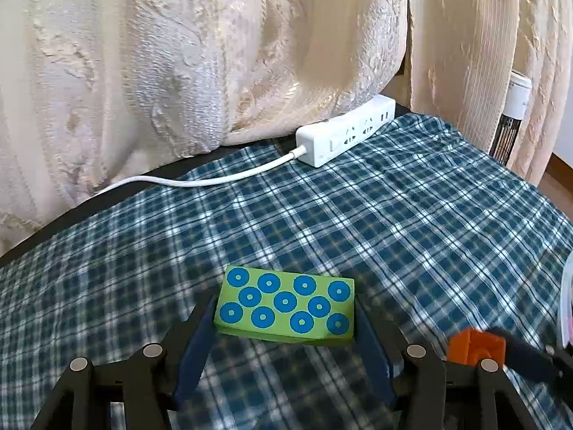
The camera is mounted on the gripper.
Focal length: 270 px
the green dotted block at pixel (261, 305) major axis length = 5.9 centimetres
